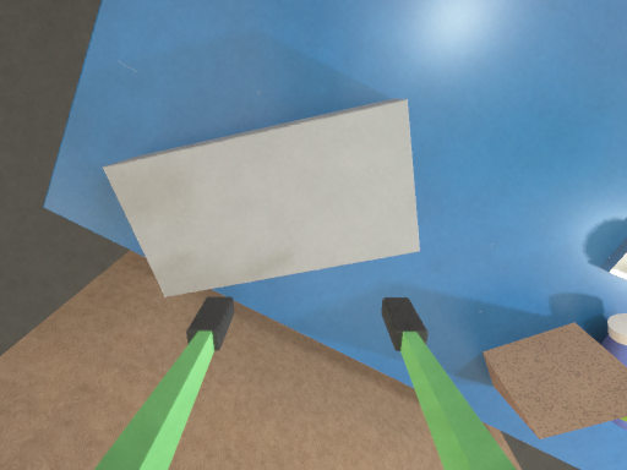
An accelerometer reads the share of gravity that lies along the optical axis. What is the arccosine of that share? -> Roughly 24°.
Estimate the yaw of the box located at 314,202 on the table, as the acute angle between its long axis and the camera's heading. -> Roughly 77°.
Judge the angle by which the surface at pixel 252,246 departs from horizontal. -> Roughly 0°.
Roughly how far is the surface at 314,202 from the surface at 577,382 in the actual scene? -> Roughly 0.285 meters.
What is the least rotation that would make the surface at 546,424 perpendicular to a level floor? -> Roughly 0°.
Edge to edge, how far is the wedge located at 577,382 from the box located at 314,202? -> Roughly 0.177 meters.
